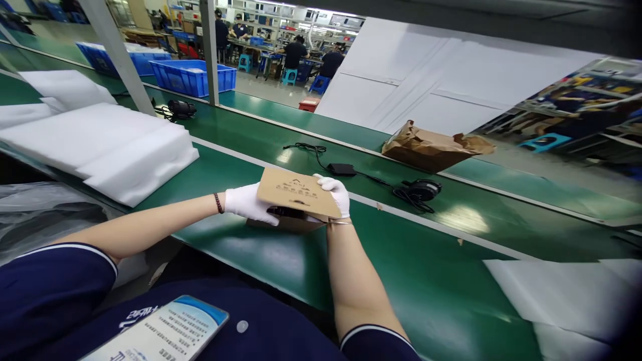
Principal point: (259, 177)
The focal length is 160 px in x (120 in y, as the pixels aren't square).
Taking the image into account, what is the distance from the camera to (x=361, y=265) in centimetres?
29.4

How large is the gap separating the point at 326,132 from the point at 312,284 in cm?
177.9

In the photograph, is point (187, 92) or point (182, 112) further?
point (187, 92)

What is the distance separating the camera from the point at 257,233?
43.4 centimetres

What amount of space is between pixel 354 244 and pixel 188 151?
56.5cm

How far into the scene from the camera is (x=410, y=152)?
77.3 centimetres

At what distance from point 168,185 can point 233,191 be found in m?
0.318

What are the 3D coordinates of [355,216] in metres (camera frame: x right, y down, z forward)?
(0.312, 0.167, 0.507)

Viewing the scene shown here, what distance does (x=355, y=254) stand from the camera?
309 mm

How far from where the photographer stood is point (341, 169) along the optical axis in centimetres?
61.1

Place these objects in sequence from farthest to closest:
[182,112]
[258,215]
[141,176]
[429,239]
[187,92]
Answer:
[187,92], [182,112], [429,239], [141,176], [258,215]

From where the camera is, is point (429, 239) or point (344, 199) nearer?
point (344, 199)

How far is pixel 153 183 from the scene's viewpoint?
44.4 cm

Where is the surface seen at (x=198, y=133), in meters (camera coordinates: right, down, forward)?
(-0.377, -0.366, 0.970)

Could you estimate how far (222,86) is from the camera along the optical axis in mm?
1120

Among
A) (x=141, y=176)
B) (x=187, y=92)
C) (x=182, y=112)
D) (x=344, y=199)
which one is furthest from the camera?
(x=187, y=92)

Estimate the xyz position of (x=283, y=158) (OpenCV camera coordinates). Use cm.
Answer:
(46.4, -47.1, 292.5)

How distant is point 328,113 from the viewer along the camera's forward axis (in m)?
1.622

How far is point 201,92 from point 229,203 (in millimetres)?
1097

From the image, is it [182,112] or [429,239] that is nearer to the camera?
[429,239]

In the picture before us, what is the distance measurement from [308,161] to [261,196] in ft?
1.876

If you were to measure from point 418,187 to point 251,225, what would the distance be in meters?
0.627

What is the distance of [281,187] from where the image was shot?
0.310m
